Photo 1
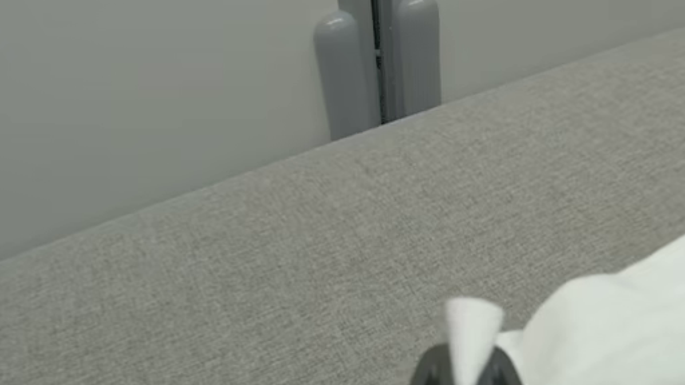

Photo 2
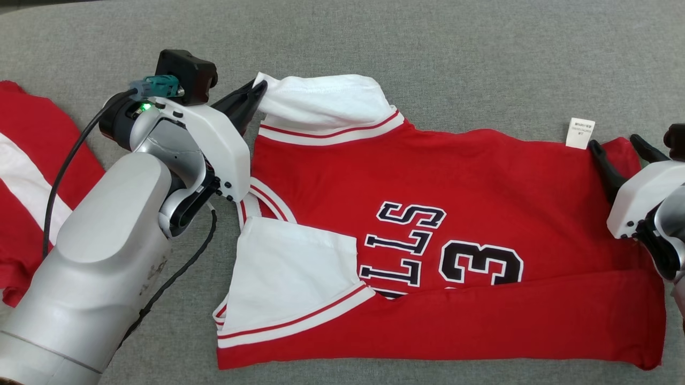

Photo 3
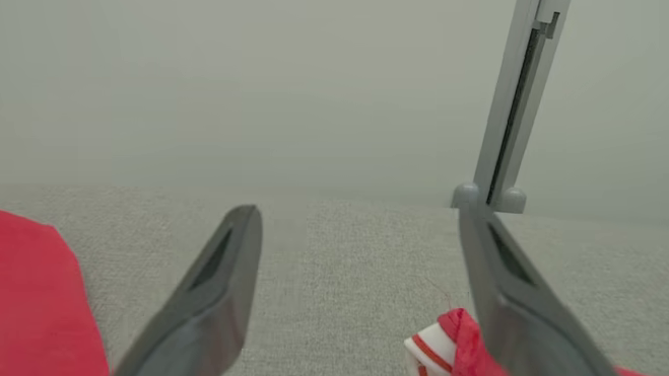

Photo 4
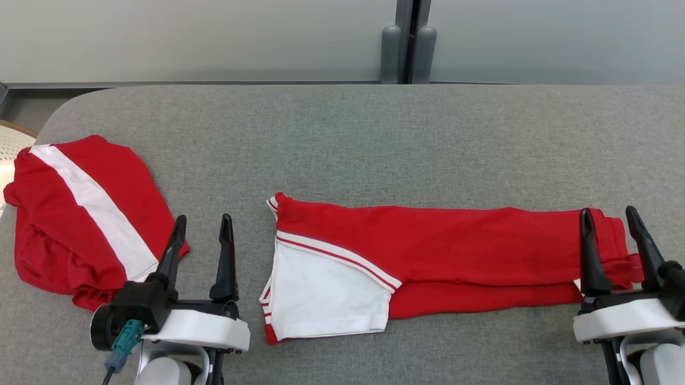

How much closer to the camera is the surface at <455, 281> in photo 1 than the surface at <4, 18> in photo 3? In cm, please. 45.9 cm
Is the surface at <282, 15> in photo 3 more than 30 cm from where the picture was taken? yep
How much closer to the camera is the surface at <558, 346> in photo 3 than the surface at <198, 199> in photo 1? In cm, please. 21.1 cm
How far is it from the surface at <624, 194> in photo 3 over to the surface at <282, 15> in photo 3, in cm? 57.7 cm
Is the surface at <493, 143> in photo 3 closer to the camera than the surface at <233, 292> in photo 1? nope
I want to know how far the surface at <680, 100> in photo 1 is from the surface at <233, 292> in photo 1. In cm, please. 20.1 cm
